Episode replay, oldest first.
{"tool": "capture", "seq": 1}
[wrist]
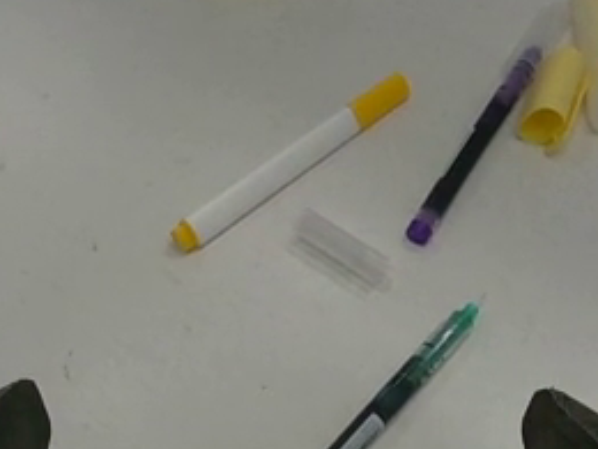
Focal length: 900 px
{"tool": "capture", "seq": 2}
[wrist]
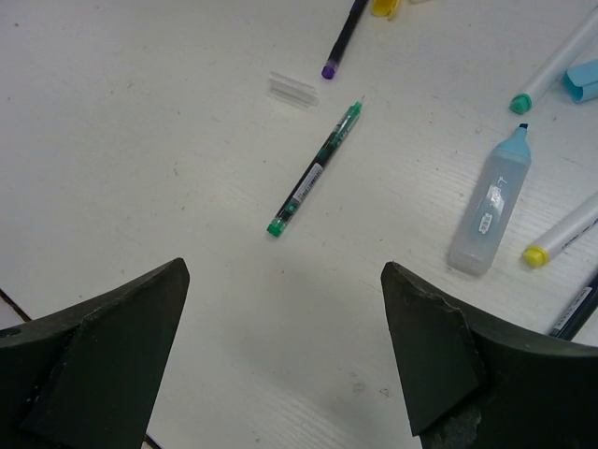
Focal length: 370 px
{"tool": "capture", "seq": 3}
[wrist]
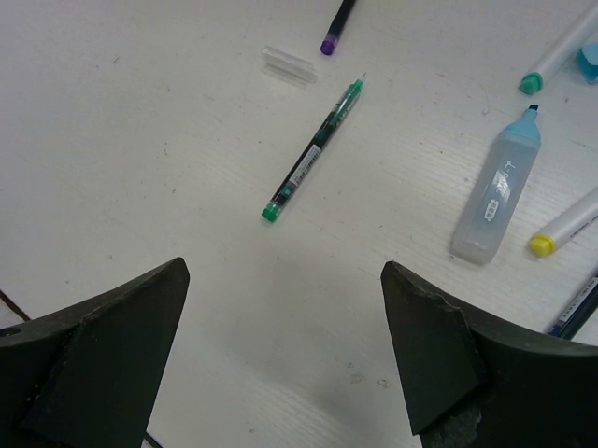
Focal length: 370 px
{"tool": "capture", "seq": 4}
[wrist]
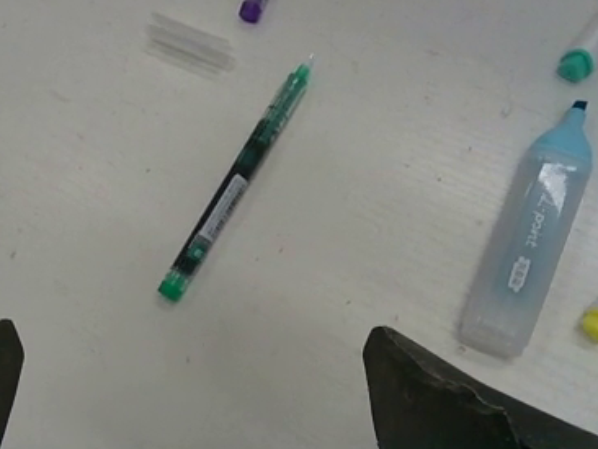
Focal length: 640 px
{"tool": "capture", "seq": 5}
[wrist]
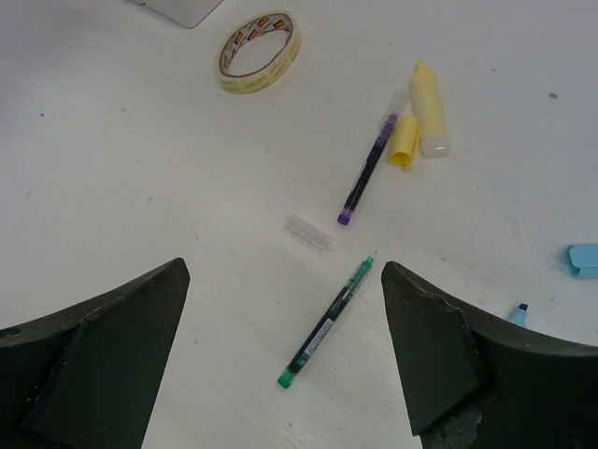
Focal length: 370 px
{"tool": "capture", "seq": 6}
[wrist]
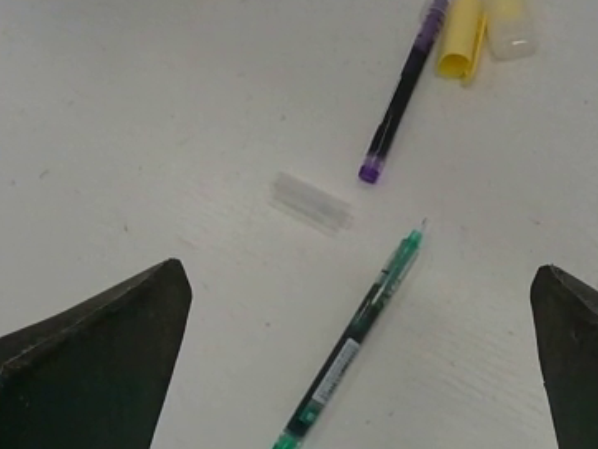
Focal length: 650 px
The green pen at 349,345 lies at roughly 28.2 cm from the camera.
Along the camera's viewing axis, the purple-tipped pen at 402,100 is 32.1 cm out.
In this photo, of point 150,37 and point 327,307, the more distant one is point 150,37.
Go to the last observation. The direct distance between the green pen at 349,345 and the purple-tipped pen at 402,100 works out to 12.6 cm.
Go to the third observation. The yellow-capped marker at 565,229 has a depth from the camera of 20.1 cm.
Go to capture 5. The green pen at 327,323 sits 27.0 cm from the camera.
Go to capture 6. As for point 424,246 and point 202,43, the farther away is point 202,43.
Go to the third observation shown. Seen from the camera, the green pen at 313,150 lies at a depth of 24.3 cm.
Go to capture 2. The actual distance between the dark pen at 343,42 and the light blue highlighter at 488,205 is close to 16.9 cm.
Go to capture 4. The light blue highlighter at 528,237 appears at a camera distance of 24.4 cm.
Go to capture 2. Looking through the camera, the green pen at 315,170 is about 25.6 cm away.
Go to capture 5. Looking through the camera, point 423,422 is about 10.2 cm away.
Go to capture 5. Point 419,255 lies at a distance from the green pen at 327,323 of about 8.9 cm.
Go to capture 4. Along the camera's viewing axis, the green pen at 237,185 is 26.6 cm out.
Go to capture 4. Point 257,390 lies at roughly 24.7 cm from the camera.
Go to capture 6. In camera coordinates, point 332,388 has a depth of 28.2 cm.
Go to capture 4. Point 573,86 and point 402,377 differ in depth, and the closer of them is point 402,377.
